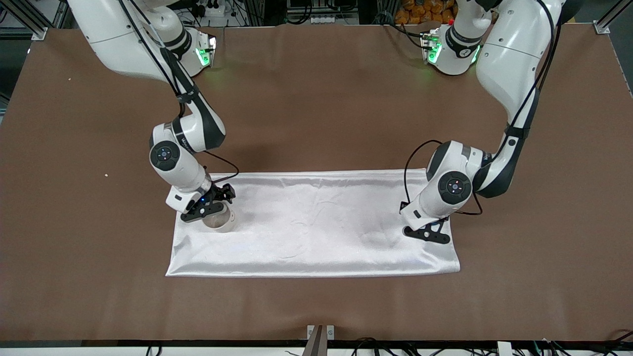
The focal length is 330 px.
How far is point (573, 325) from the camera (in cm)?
94.4
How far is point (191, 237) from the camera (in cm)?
105.7
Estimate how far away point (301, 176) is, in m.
1.10
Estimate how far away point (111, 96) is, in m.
1.26
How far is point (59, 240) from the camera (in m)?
1.07
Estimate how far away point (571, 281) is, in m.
0.98
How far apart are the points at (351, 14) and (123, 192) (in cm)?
182.2
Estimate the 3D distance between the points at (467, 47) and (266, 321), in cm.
112.1
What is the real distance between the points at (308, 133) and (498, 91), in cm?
65.7
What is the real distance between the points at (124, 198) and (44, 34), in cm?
87.5
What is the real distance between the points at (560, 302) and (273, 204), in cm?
91.9
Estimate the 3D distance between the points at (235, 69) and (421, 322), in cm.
110.4
